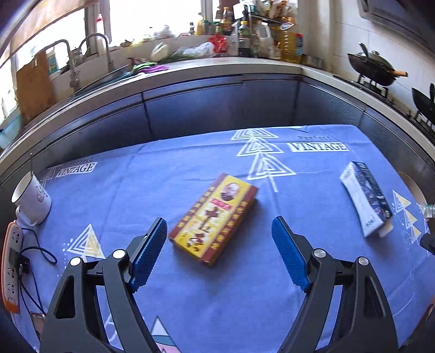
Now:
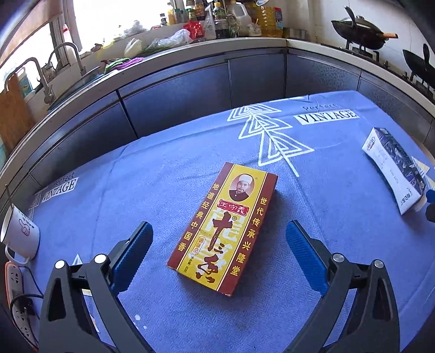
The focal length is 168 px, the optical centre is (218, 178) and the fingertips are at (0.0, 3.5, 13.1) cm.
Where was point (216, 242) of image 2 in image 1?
[205, 225]
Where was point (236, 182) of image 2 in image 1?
[227, 187]
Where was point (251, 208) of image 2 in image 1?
[233, 206]
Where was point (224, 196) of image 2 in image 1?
[216, 195]
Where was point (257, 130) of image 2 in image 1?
[253, 151]
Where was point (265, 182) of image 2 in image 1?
[248, 191]
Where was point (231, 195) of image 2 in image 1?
[221, 196]
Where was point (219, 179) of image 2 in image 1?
[215, 184]
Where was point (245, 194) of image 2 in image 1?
[231, 196]
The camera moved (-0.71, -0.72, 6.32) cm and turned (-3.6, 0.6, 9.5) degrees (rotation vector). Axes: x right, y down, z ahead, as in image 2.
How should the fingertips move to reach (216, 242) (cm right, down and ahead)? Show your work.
Same point in image 1: (205, 225)
Lens distortion: small
With the camera's turn undone = (205, 225) rotated by (3.6, -0.6, -9.5) degrees = (210, 215)
Parallax in y = 215 − 242 = -27 px
Pixels from centre = 215 − 178 = 37 px
Depth = (focal length × move down − pixels from centre × move ahead) ÷ parallax = (168 × (-0.72) − 37 × 6.32) ÷ (-27) = (-120.96 − 233.84) ÷ (-27) = -354.8 ÷ (-27) = 13.1 cm
Right of the camera ≈ -0.1 cm
Down from the camera ≈ 5.3 cm
Offset = (right, down, depth) − fingertips = (-0.1, 5.3, 13.1) − (0.0, 3.5, 13.1) = (-0.1, 1.8, 0.0) cm
If I closed now, would that point be between the fingertips? no
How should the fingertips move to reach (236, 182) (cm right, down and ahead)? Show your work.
Same point in image 1: (227, 187)
Lens distortion: small
With the camera's turn undone = (227, 187) rotated by (3.6, -0.6, -9.5) degrees = (226, 175)
Parallax in x = 226 − 236 = -10 px
Pixels from centre = 226 − 218 = 8 px
Depth = (focal length × move right − pixels from centre × move ahead) ÷ parallax = (168 × (-0.71) − 8 × 6.32) ÷ (-10) = (-119.28 − 50.56) ÷ (-10) = -169.84 ÷ (-10) = 17.0 cm
Right of the camera = (x − centre x) × depth ÷ focal length = (236 − 218) × 17.0 ÷ 168 = 1.8 cm
Down from the camera = (y − centre y) × depth ÷ focal length = (182 − 178) × 17.0 ÷ 168 = 0.4 cm
Offset = (right, down, depth) − fingertips = (1.8, 0.4, 17.0) − (0.0, 3.5, 13.1) = (1.8, -3.1, 3.9) cm
If I closed now, would that point be between the fingertips? no
